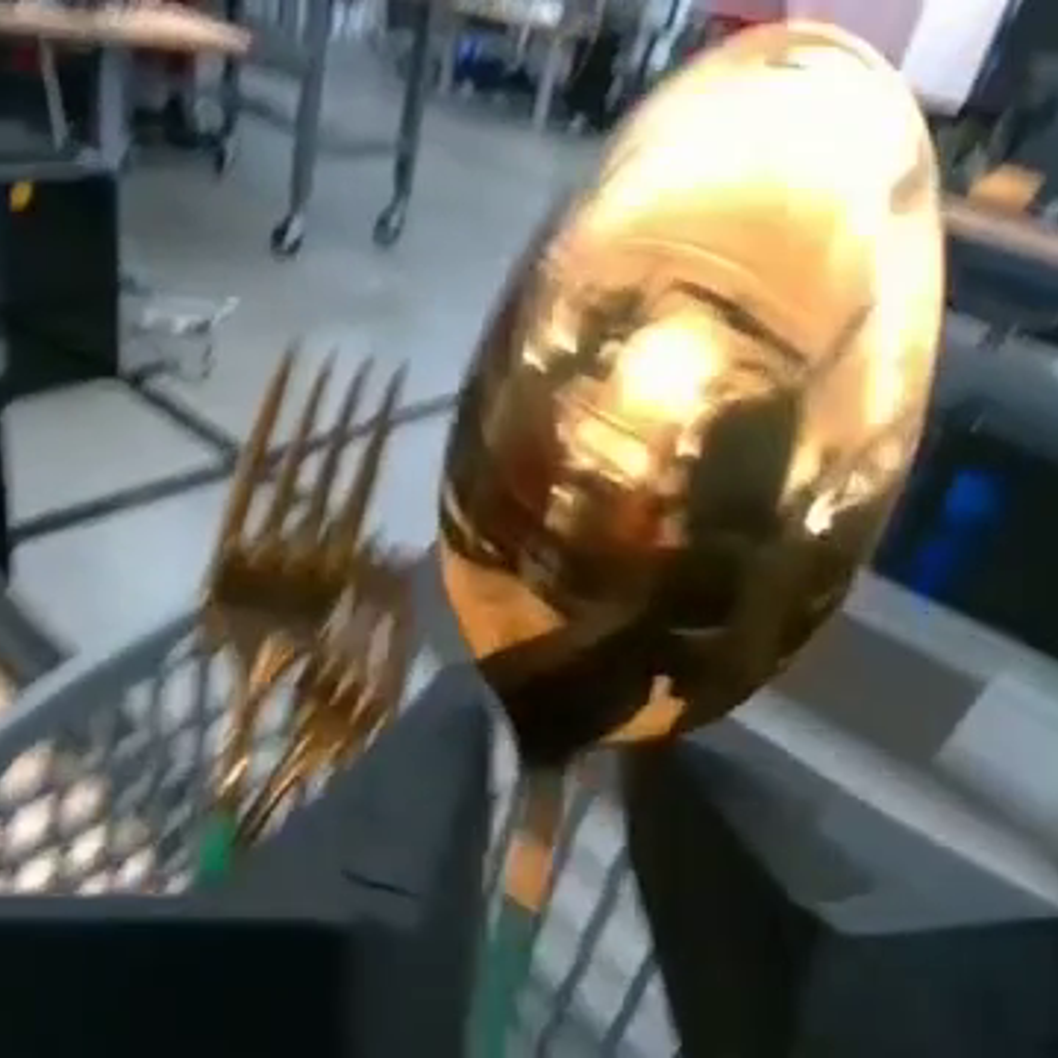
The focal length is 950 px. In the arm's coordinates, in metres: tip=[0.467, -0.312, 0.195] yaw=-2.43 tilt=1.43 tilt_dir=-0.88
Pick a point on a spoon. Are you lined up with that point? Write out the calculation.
Spoon: pixel (700, 383)
Spot straight below the gripper: (558, 697)
Error right in the picture ≈ 0.001 m
Error up in the picture ≈ -0.021 m (as if seen from straight overhead; perspective puts the point's pixel above the landing spot)
Picture right, in the arm's axes = (cos(yaw), sin(yaw)) = (cos(-2.43), sin(-2.43)) = (-0.757, -0.653)
Picture up, in the arm's axes = (-sin(yaw), cos(yaw)) = (0.653, -0.757)
Move = error right * picture right + error up * picture up = 0.001 * (-0.757, -0.653) + (-0.021) * (0.653, -0.757) = (-0.014, 0.015) m
New position = tip + move = (0.467, -0.312) + (-0.014, 0.015) = (0.453, -0.297) m
Length of the move = sqrt((-0.014)^2 + 0.015^2) = 0.021 m
Lined up (within 0.02 m)? 0.021 >= 0.02, so no
